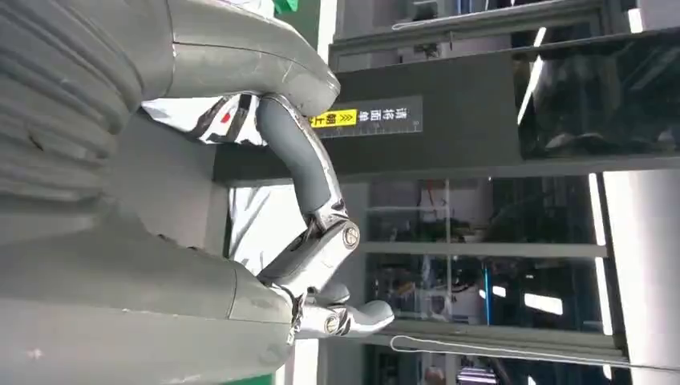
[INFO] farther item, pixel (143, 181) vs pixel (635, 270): pixel (635, 270)
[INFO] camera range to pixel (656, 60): 0.349 m
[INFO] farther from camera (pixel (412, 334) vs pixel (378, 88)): pixel (412, 334)
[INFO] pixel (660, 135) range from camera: 0.342 m
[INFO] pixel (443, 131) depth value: 0.393 m
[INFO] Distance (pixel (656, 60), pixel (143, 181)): 0.554 m
